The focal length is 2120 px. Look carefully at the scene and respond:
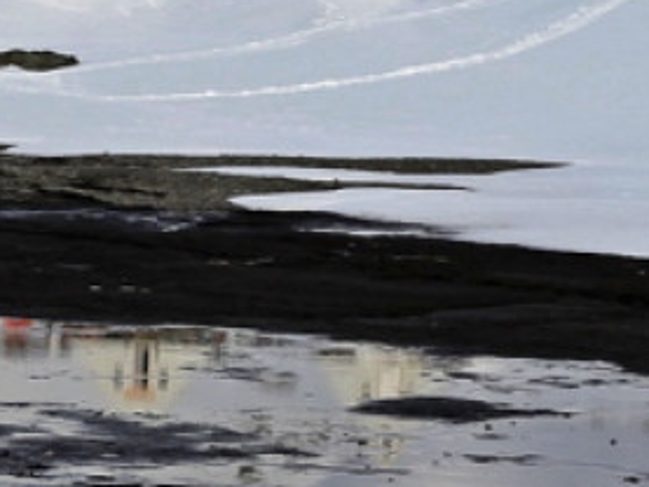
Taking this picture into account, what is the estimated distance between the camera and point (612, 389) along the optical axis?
17.4m

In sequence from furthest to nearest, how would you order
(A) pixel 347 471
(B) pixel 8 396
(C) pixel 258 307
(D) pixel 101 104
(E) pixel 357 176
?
(D) pixel 101 104 → (E) pixel 357 176 → (C) pixel 258 307 → (B) pixel 8 396 → (A) pixel 347 471

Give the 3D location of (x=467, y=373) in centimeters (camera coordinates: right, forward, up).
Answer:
(121, 1801, -110)

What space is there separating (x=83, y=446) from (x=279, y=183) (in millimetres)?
23822

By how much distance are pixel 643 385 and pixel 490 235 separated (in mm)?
12243

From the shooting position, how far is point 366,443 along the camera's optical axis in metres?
14.4

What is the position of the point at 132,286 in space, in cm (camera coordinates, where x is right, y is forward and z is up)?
(-210, 2339, -47)

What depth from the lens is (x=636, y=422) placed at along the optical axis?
15780mm

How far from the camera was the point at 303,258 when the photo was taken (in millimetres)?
26349

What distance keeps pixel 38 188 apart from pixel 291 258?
1039 centimetres

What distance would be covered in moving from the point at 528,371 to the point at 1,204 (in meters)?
16.0

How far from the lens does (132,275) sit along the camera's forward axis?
24406 millimetres

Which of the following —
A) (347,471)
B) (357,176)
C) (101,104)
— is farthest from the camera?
(101,104)

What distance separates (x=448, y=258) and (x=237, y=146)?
67.4 feet

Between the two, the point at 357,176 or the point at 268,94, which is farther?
the point at 268,94

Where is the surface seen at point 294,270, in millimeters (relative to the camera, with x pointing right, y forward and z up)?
(-356, 25124, -314)

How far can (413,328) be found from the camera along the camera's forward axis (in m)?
20.7

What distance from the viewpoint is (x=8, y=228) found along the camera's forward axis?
95.8ft

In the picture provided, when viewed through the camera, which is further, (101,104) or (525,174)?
(101,104)

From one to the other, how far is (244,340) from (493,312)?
3488mm

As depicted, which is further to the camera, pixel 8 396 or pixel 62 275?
pixel 62 275

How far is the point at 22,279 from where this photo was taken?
23.6 m

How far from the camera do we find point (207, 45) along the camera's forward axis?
6062 cm
